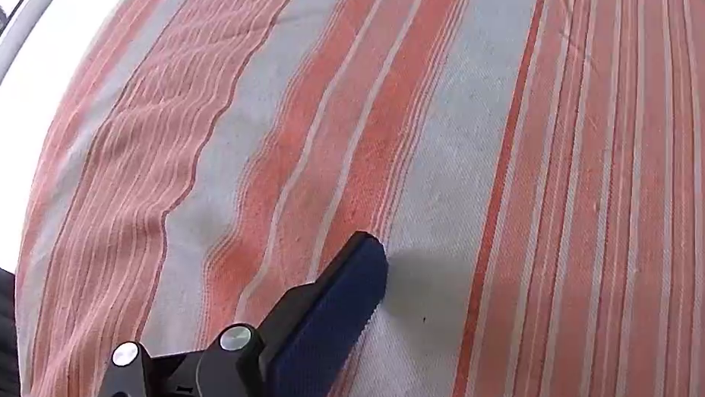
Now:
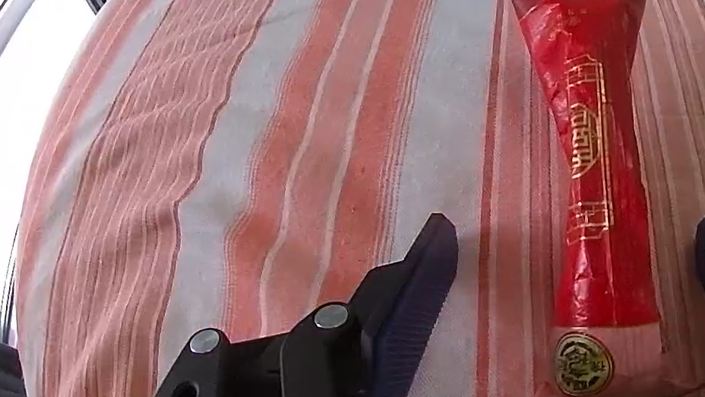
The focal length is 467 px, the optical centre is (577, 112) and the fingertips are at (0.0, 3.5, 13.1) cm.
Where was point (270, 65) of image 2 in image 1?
[276, 72]
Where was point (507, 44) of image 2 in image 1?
[534, 81]
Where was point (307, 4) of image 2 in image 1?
[325, 4]
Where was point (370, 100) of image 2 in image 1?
[372, 129]
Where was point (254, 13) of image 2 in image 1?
[271, 8]
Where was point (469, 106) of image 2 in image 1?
[478, 155]
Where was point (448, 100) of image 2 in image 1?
[457, 143]
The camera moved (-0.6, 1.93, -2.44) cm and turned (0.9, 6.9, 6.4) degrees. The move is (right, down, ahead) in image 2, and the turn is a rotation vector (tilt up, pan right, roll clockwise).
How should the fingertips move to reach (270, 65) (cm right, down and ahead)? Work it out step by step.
Same point in image 1: (276, 72)
Lens distortion: large, but it has little effect on this depth
With the camera's turn undone = (276, 72) rotated by (-0.9, -6.9, -6.4) degrees = (187, 116)
Parallax in x = 187 - 270 = -83 px
Pixels from centre = 187 - 577 = -390 px
Depth = (focal length · move right - pixels from centre · move ahead) / parallax = (467 · (-0.6) - (-390) · (-2.44)) / (-83) = (-280.2 - 951.6) / (-83) = -1231.8 / (-83) = 14.8 cm
Right of the camera ≈ -11.7 cm
Down from the camera ≈ -1.8 cm
From the fingertips = (right, down, depth) - fingertips = (-11.7, -1.8, 14.8) - (0.0, 3.5, 13.1) = (-11.7, -5.3, 1.7) cm
If I closed now, would that point be between the fingertips? no
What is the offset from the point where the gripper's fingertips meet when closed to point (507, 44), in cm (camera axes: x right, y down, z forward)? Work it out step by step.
Same point in image 1: (534, 81)
Lens distortion: small
With the camera's turn undone = (534, 81) rotated by (-0.9, -6.9, -6.4) degrees = (474, 96)
Parallax in y = 96 - 44 = 52 px
Pixels from centre = 96 - 112 = -16 px
Depth = (focal length · move down - pixels from centre · move ahead) / parallax = (467 · 1.93 - (-16) · (-2.44)) / 52 = (901.31 - 39.04) / 52 = 862.27 / 52 = 16.6 cm
Right of the camera = (x - centre x) · depth / focal length = (507 - 577) · 16.6 / 467 = -2.5 cm
Down from the camera = (y - centre y) · depth / focal length = (44 - 112) · 16.6 / 467 = -2.4 cm
From the fingertips = (right, down, depth) - fingertips = (-2.5, -2.4, 16.6) - (0.0, 3.5, 13.1) = (-2.5, -5.9, 3.5) cm
If I closed now, would that point be between the fingertips? no
